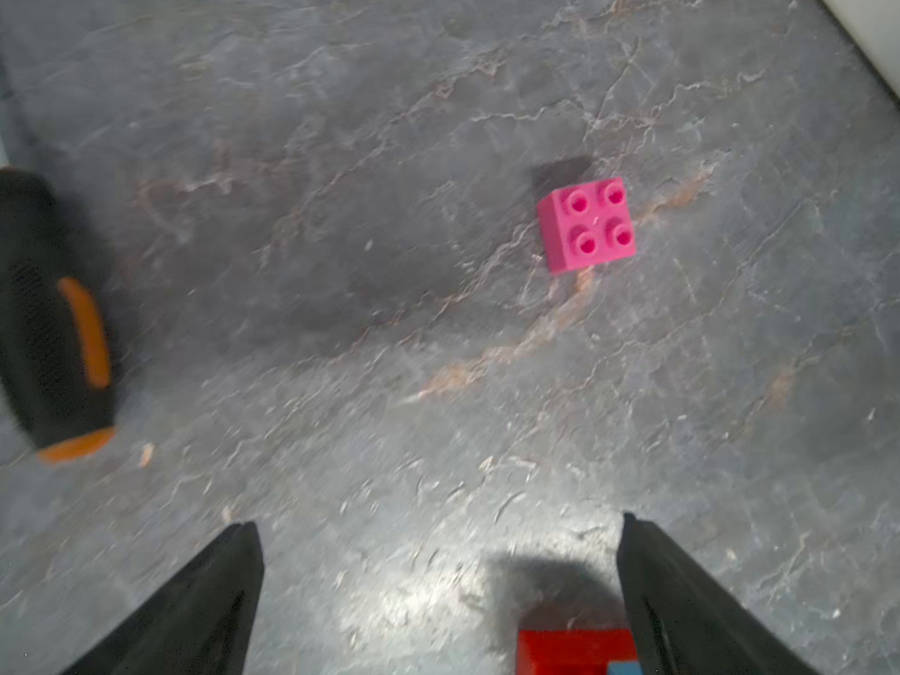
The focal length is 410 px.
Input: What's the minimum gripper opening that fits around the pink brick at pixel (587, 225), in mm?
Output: My estimate is 33mm.
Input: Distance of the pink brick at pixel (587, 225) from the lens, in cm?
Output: About 14.9cm.
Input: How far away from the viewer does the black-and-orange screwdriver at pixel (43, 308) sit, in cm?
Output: 11.0cm from the camera.
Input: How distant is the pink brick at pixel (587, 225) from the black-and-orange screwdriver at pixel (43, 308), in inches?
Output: It's about 6.6in.
